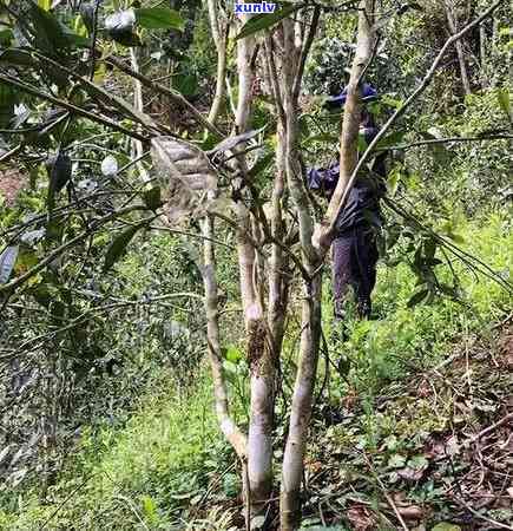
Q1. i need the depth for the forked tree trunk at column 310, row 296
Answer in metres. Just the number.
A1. 4.52

